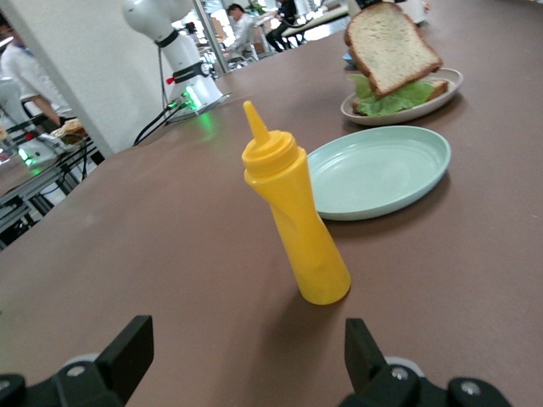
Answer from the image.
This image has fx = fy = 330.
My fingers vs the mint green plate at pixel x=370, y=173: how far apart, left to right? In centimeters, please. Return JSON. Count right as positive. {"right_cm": 13.7}
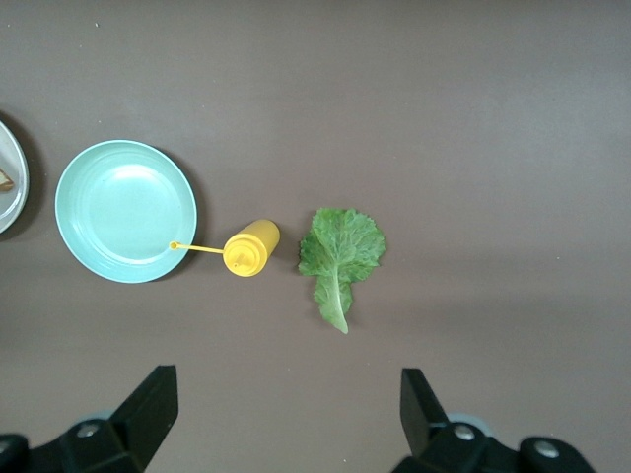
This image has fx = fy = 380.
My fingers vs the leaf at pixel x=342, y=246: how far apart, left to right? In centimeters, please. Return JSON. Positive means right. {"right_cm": 4.8}
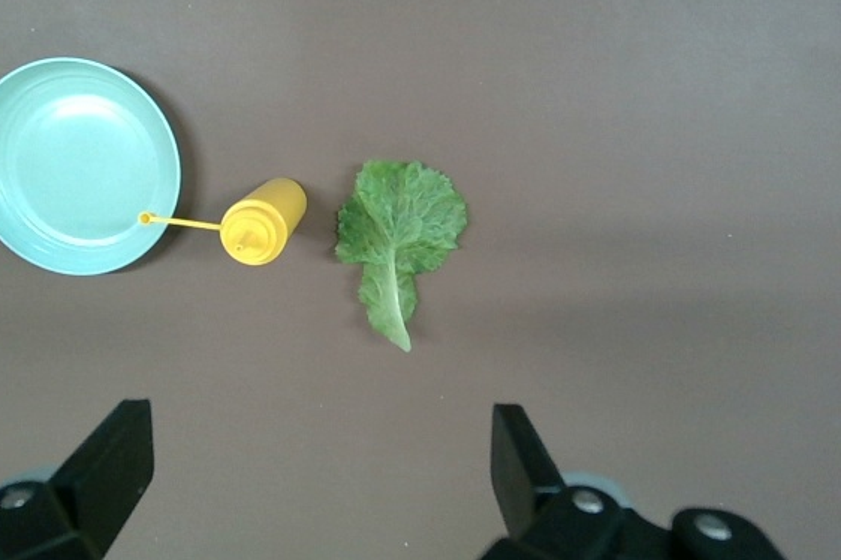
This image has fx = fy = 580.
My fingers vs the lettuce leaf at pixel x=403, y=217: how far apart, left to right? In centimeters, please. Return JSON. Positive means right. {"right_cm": 4.8}
